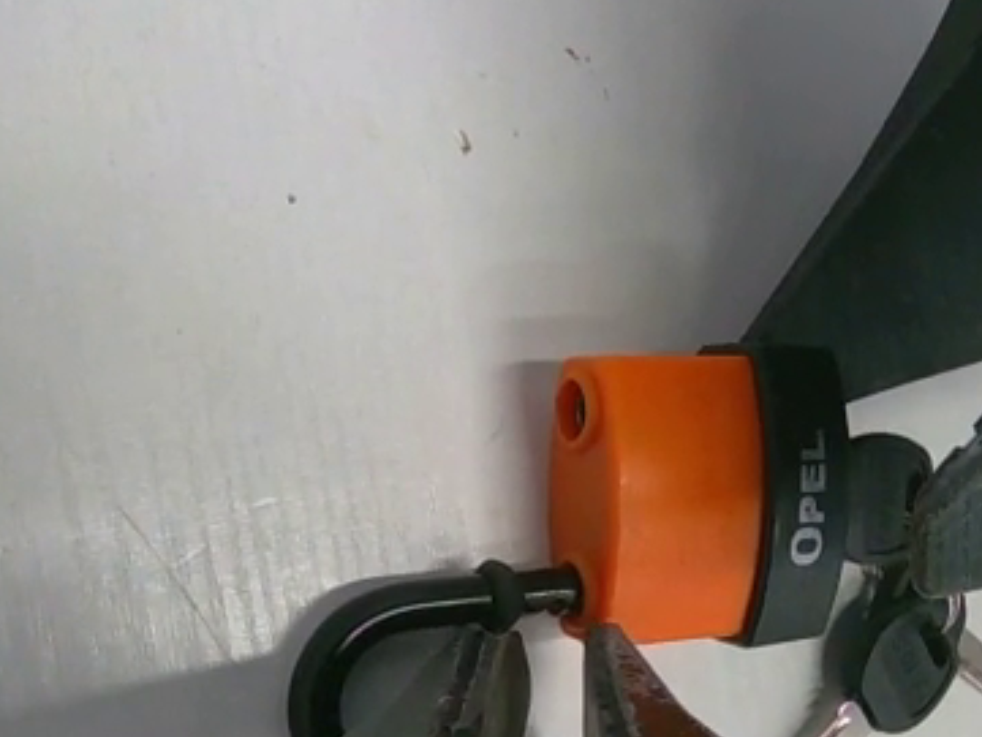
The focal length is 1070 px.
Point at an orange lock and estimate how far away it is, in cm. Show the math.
Pixel: (695, 466)
Endpoints: (550, 496), (847, 496)
Span in pixels = 847 - 550 = 297 px
Real span ≈ 4.4 cm
Distance from the camera = focal length * real span / span in pixels = 1070 * 4.4 / 297 = 15.9 cm
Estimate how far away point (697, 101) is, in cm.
18.3
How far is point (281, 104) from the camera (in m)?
0.143
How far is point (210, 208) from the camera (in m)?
0.137
